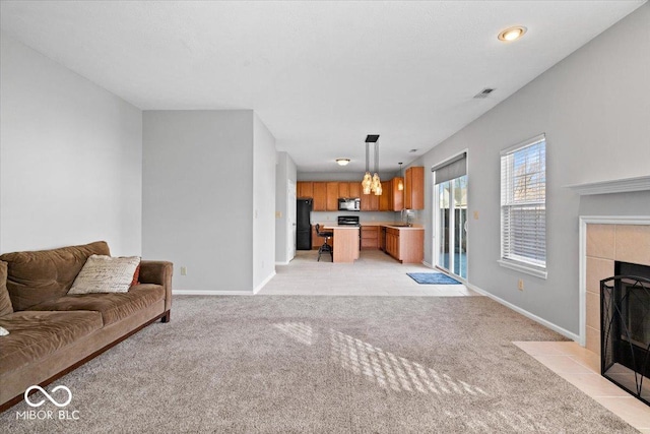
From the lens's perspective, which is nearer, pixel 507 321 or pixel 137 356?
pixel 137 356

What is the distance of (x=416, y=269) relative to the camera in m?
6.89

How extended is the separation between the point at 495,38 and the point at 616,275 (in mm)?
2100

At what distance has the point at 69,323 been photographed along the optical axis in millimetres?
2207

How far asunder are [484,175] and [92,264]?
4938 millimetres

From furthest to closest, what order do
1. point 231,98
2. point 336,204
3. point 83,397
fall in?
point 336,204 → point 231,98 → point 83,397

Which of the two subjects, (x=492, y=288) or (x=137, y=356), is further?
(x=492, y=288)

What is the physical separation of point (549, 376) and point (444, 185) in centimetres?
479

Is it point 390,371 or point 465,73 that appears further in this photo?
point 465,73

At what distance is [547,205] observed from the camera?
3348mm

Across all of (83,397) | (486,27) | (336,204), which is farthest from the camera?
(336,204)

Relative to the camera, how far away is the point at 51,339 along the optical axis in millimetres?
2023

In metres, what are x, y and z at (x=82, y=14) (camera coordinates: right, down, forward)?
(-1.87, -1.56, 2.47)

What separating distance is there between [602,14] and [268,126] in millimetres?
4309

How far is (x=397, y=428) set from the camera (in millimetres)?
1731

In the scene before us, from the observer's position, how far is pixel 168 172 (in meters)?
4.67

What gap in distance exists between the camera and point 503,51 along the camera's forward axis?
2.97m

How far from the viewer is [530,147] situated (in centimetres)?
364

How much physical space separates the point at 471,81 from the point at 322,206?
7.49 metres

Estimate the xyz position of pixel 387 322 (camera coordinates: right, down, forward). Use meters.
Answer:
(0.67, 1.14, 3.46)

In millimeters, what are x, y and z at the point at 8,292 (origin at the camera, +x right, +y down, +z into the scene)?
(-2493, 592, 2527)

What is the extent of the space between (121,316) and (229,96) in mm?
2836

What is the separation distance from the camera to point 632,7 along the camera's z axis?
2338 millimetres
